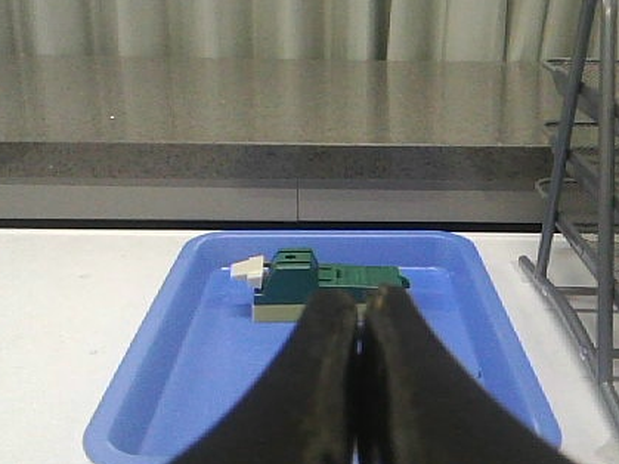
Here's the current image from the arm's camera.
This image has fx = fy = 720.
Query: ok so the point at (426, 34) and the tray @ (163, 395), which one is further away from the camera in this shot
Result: Seen from the camera, of the point at (426, 34) and the tray @ (163, 395) the further one is the point at (426, 34).
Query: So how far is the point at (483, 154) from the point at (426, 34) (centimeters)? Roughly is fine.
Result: Between the point at (483, 154) and the point at (426, 34), the distance is 61 centimeters.
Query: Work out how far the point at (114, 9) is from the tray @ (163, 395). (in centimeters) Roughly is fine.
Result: The point at (114, 9) and the tray @ (163, 395) are 97 centimeters apart.
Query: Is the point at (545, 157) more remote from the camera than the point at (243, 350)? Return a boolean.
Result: True
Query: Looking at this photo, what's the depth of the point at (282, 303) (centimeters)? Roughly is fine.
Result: The depth of the point at (282, 303) is 58 centimeters.
